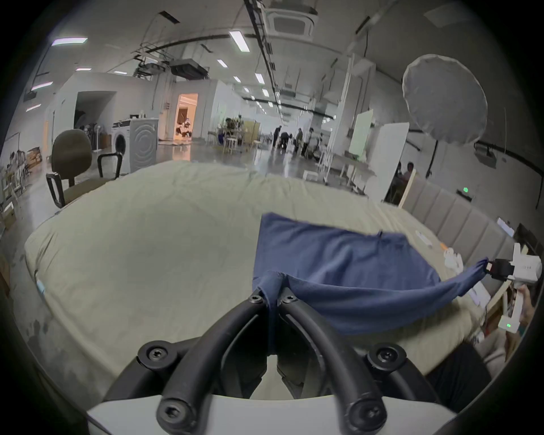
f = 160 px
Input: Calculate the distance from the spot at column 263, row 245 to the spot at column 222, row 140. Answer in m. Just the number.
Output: 6.31
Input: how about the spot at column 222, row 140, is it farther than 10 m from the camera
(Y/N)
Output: N
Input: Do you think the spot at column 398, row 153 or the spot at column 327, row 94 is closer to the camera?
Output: spot at column 398, row 153
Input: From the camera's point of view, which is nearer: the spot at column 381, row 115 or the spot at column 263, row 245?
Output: spot at column 263, row 245
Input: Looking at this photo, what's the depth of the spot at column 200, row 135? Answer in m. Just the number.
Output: 6.02
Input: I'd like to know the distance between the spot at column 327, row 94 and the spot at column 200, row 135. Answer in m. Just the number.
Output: 6.07
